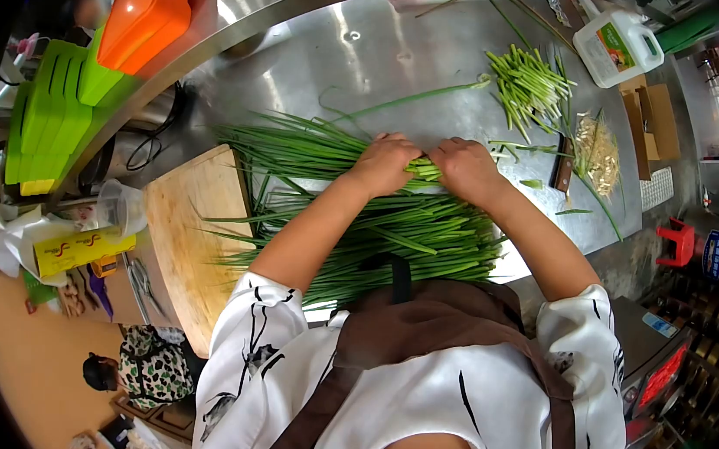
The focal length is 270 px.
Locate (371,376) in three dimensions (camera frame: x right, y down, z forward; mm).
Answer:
(9, 124, 193)

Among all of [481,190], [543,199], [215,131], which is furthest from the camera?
[215,131]

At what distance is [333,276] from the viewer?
0.47 meters

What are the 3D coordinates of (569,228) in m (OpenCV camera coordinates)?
(0.456, 0.012, 0.452)

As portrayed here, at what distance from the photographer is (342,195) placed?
0.35 metres

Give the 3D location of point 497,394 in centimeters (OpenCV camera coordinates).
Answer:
(11.3, 14.3, 16.8)

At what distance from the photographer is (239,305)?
26.3 cm

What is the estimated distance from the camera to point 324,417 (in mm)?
164

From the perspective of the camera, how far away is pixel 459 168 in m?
0.34

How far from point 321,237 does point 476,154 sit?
23.9 cm

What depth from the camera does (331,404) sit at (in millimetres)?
174

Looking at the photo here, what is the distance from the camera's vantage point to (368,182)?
36.5 centimetres

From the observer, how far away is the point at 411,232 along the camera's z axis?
0.46 m

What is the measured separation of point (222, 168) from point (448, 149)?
1.425 feet

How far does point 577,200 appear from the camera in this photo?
0.43 meters

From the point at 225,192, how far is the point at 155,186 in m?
0.26

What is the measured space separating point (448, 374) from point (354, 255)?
285 mm

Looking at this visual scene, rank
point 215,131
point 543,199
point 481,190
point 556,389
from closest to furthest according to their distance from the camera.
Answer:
point 556,389, point 481,190, point 543,199, point 215,131

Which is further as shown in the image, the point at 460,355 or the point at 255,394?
the point at 460,355

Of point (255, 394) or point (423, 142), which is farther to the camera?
point (423, 142)

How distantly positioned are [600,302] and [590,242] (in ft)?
1.14

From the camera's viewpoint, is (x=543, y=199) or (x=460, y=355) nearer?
(x=460, y=355)

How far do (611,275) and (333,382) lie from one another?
2.18 metres
